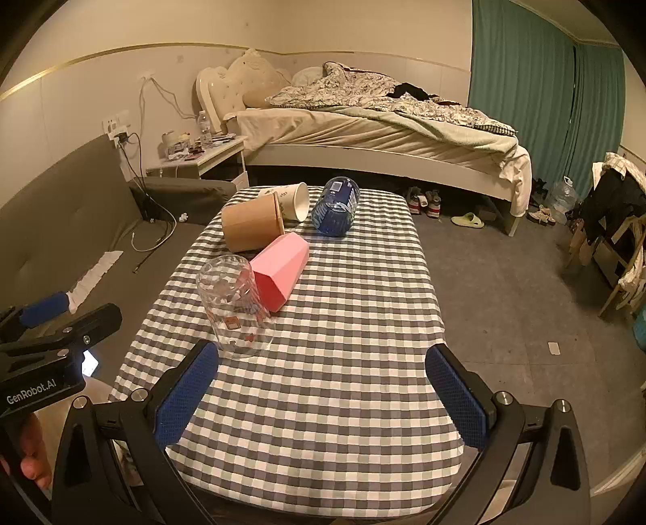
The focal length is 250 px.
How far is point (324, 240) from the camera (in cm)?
41.2
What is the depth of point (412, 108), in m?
1.164
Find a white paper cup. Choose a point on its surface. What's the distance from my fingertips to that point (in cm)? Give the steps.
Where the fingertips would meet: at (324, 339), depth ≈ 12.9 cm
White paper cup: at (294, 196), depth ≈ 40.4 cm
Ahead = object depth - fingertip depth = 40.4 - 12.9 = 27.5 cm
Right of the fingertips ≈ -4.8 cm
Down from the fingertips ≈ -16.3 cm
Distance = √(ahead² + right² + down²) = √(27.5² + (-4.8)² + (-16.3)²) = 32.3 cm
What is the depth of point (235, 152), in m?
1.250
